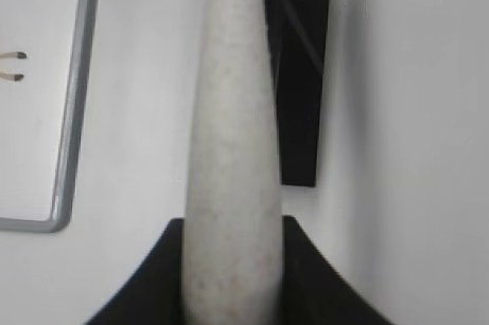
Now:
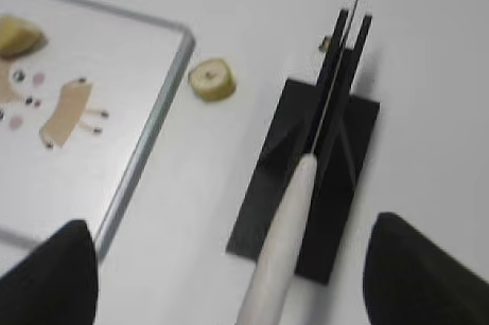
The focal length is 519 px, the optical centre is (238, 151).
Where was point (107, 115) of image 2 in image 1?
[25, 56]
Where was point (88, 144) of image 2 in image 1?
[12, 95]
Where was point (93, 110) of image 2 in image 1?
[7, 54]
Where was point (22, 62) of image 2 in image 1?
out of view
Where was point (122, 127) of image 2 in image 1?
[45, 66]
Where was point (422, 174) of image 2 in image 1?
[396, 36]
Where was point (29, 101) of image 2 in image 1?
out of view
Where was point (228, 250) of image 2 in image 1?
hidden
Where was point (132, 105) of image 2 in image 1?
[49, 36]
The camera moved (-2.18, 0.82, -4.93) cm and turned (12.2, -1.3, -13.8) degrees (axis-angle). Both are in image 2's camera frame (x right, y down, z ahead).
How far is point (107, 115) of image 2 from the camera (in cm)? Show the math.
In image 1: (25, 56)
Lens distortion: small
Without the rotation = (25, 56) rotated by (-12.2, 1.3, 13.8) degrees = (58, 122)
Disparity in x = 58 - 107 = -49 px
Pixels from centre = 58 - 238 = -180 px
Depth = (focal length * move right - pixels from centre * move ahead) / disparity = (519 * (-2.18) - (-180) * (-4.93)) / (-49) = (-1131.42 - 887.4) / (-49) = -2018.82 / (-49) = 41.2 cm
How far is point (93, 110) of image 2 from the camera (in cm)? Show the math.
In image 1: (7, 54)
Lens distortion: small
Without the rotation = (7, 54) rotated by (-12.2, 1.3, 13.8) degrees = (43, 116)
Disparity in x = 43 - 93 = -50 px
Pixels from centre = 43 - 238 = -195 px
Depth = (focal length * move right - pixels from centre * move ahead) / disparity = (519 * (-2.18) - (-195) * (-4.93)) / (-50) = (-1131.42 - 961.35) / (-50) = -2092.77 / (-50) = 41.9 cm
